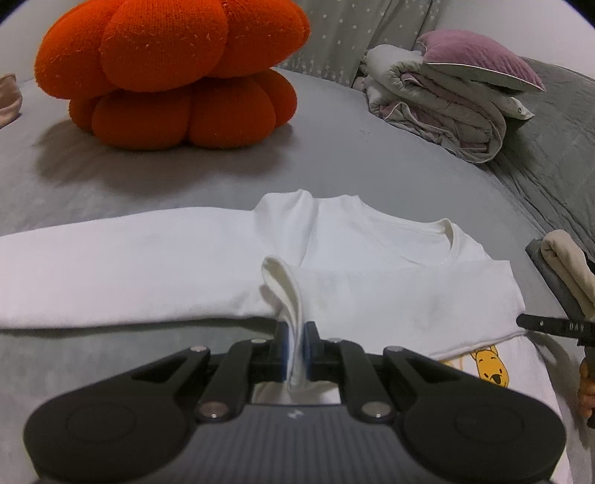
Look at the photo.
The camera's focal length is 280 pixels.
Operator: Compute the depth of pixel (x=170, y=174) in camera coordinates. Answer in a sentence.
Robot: It's 246 mm away.
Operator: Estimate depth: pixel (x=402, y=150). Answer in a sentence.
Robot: It's roughly 528 mm from the lens.
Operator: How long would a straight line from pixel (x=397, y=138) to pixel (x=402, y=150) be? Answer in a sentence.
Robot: The distance is about 102 mm.
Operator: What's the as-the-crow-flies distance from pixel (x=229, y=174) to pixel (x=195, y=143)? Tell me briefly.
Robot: Around 71 mm.
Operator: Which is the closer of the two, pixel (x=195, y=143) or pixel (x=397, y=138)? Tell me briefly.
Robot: Closer: pixel (x=195, y=143)
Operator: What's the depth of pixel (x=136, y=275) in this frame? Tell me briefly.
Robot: Roughly 155 mm.
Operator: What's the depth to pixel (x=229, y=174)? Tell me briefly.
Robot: Close to 272 mm.
